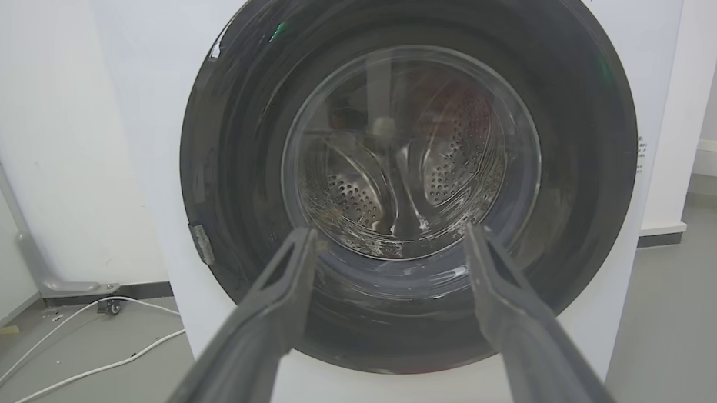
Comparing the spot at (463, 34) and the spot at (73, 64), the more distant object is the spot at (73, 64).
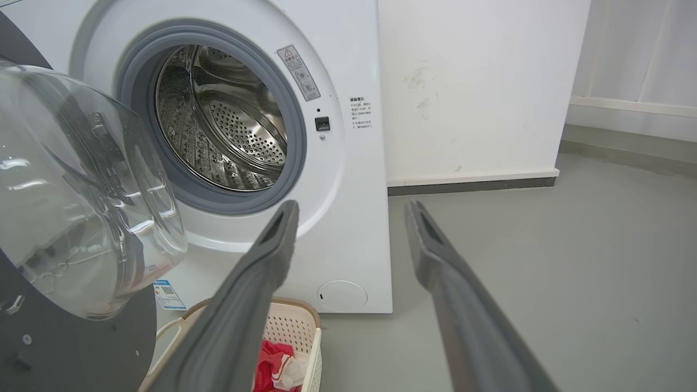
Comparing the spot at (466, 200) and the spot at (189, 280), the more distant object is the spot at (466, 200).
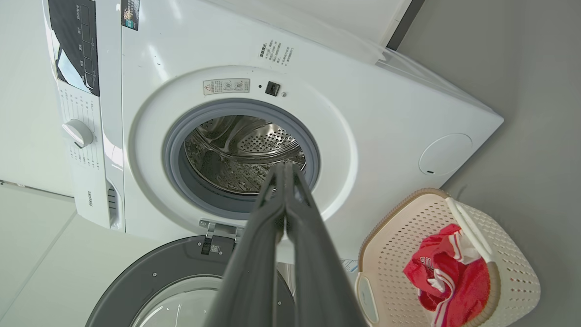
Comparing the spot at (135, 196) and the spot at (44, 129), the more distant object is the spot at (44, 129).
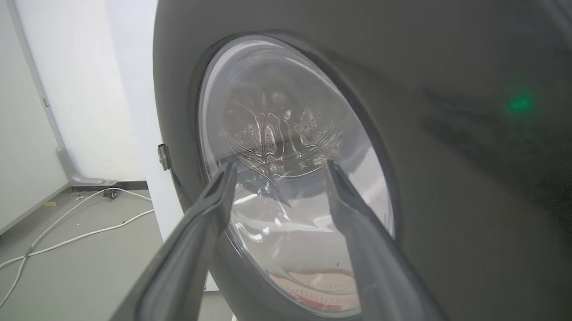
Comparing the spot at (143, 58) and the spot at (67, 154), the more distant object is the spot at (67, 154).
